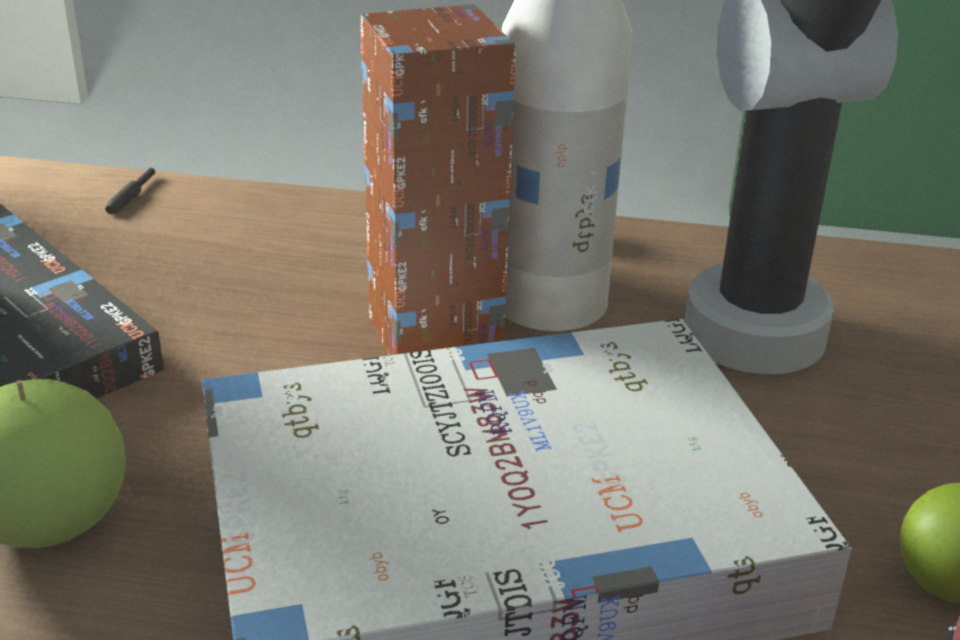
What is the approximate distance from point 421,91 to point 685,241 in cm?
30.8

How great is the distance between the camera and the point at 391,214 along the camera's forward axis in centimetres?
68.9

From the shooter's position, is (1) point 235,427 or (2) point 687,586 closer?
(2) point 687,586

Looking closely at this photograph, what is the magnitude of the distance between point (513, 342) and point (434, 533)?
160mm

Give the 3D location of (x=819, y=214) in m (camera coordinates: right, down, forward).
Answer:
(0.200, -0.062, 0.721)

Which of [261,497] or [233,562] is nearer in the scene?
[233,562]

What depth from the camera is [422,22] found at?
2.214ft

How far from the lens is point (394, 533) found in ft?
1.79

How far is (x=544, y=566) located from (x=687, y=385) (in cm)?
15.9

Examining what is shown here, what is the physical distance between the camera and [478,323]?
0.74 m

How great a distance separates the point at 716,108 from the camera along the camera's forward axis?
3059 millimetres

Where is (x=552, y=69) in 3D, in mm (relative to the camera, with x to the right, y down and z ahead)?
(41, -141, 692)

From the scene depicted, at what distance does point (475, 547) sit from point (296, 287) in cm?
33.1

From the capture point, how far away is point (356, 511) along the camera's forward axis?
557mm

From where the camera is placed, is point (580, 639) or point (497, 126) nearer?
point (580, 639)

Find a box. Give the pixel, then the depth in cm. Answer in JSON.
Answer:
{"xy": [437, 175], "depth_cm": 67.7}

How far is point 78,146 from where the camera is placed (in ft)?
9.13

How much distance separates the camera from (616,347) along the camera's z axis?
67.6 centimetres
